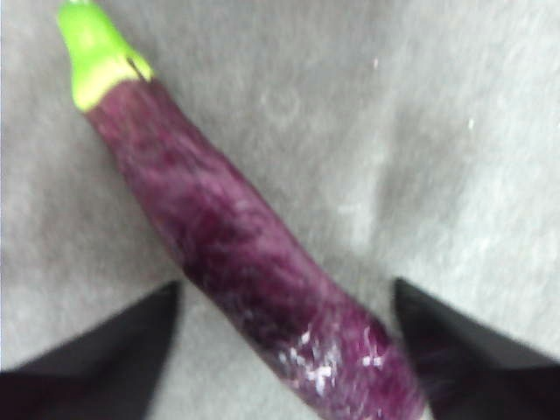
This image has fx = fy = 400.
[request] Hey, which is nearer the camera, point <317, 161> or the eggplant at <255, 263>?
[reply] eggplant at <255, 263>
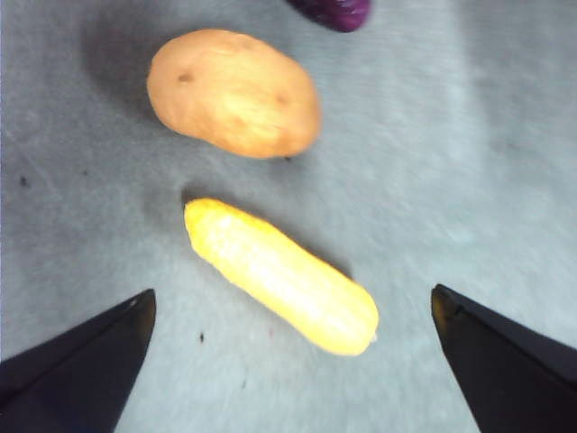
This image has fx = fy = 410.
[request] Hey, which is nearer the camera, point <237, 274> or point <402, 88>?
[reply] point <237, 274>
